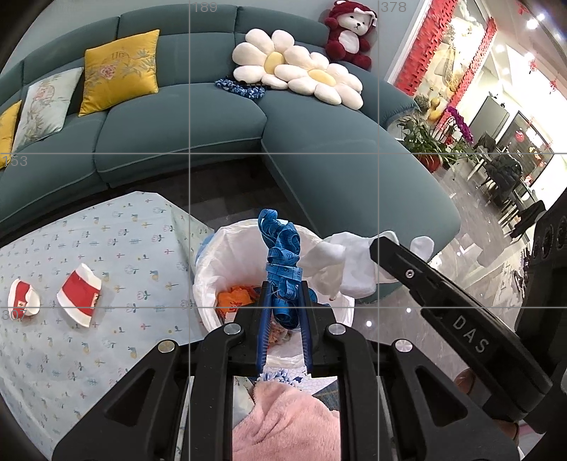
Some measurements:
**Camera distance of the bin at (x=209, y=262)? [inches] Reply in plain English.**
About 12.6 in from the camera.

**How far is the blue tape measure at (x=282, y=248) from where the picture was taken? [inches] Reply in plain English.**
It's roughly 5.1 in from the lens.

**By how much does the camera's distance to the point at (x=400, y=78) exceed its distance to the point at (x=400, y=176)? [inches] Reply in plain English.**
The gap is 18.5 in.

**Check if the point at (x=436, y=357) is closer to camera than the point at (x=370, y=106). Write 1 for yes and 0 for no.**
1

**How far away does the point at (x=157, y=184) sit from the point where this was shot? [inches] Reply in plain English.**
Roughly 37.4 in from the viewpoint.

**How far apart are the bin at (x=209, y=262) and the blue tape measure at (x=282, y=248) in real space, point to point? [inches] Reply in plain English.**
Close to 8.9 in.

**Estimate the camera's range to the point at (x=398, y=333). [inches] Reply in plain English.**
The depth is 33.0 in.

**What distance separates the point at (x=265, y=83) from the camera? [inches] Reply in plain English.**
I'd say 39.0 in.

